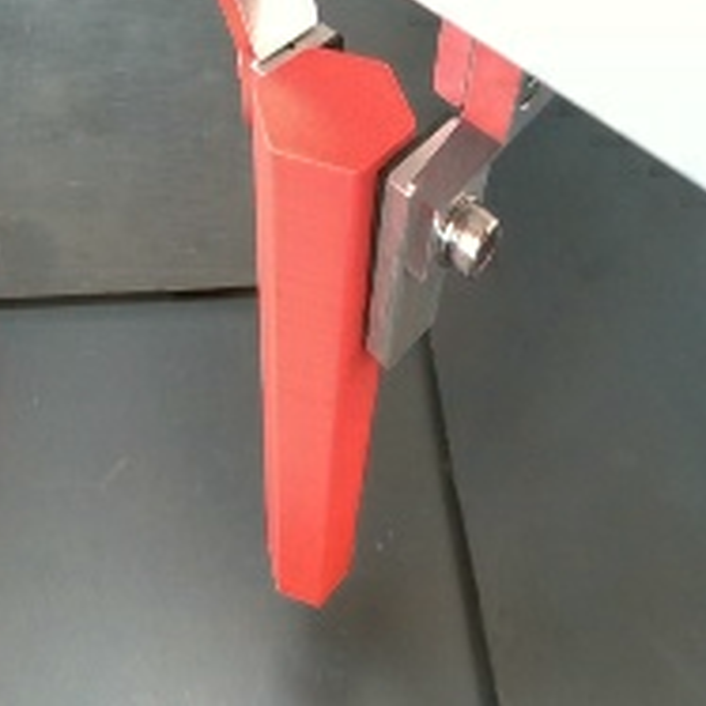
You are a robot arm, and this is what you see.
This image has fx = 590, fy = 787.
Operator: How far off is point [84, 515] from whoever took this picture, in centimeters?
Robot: 28.7
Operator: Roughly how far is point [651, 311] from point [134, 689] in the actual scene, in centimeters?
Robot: 25.4
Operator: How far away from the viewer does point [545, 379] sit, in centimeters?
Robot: 28.2
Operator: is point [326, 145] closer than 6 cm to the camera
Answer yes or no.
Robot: No.
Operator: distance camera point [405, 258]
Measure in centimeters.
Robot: 11.7
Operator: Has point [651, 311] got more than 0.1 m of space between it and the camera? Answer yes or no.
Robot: Yes.
